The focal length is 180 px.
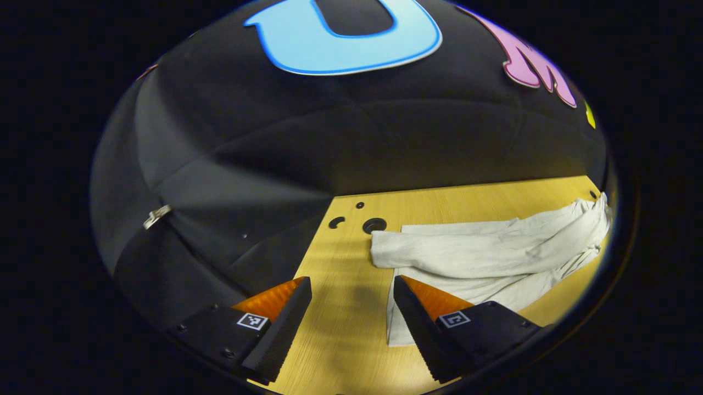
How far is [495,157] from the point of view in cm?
29.8

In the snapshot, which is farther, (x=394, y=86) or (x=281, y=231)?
(x=281, y=231)

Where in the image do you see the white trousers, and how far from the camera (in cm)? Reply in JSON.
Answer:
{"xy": [483, 252], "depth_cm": 23.3}

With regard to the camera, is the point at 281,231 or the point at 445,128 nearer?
the point at 445,128

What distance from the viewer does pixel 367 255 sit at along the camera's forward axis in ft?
1.048

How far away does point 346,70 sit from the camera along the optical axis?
0.195 meters

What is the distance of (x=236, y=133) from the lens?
0.303 m

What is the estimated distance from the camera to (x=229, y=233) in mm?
428

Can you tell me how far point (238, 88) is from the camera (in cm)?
21.4

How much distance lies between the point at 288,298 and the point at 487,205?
1.472 ft

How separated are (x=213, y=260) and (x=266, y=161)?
40.0cm

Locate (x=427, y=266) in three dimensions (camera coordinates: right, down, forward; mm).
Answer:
(119, 119, 241)

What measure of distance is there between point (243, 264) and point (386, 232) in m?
0.475

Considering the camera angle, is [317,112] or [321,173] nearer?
[317,112]

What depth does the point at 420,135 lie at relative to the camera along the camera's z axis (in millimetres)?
296

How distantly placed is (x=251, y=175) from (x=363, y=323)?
1.464ft

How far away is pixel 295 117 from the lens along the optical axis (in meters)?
0.280

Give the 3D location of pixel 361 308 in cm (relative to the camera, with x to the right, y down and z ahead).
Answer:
(1.5, 18.9, 22.3)

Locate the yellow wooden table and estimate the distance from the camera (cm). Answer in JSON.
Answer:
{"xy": [351, 329], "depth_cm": 19.2}
